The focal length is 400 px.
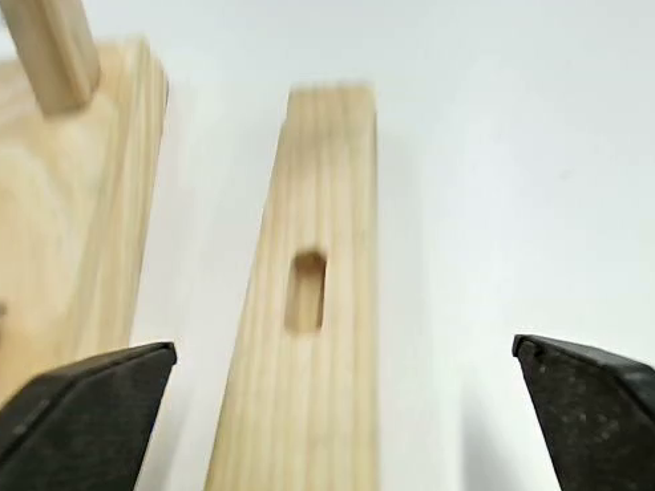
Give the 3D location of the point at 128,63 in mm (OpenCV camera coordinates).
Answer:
(-85, -77, 194)

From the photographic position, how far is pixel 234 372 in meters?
0.103

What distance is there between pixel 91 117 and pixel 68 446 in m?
0.150

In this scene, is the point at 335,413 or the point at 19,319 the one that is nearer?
the point at 335,413

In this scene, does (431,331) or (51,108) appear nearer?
(431,331)

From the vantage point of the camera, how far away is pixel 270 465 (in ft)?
0.286

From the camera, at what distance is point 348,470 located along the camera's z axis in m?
0.083

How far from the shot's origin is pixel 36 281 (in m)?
0.134

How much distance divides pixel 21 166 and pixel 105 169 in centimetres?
3.4

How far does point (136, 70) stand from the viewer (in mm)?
192

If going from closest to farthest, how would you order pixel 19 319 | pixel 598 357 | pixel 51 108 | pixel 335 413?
pixel 598 357, pixel 335 413, pixel 19 319, pixel 51 108

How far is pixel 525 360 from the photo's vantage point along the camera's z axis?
0.290 feet

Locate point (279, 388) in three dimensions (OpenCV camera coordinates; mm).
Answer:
(-12, 36, 98)

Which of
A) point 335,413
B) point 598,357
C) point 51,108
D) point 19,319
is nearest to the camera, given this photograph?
point 598,357

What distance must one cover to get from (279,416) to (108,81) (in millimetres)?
164

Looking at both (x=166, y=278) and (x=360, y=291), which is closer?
(x=360, y=291)

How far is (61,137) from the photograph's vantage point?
0.173 metres

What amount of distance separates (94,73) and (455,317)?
0.176 m

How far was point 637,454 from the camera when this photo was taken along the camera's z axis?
2.13 inches

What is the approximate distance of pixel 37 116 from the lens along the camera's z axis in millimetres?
182

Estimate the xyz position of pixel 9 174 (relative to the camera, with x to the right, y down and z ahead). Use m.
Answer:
(-0.118, -0.026, 0.165)

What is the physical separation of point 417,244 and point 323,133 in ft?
0.176

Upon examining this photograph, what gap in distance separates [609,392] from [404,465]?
0.216 feet
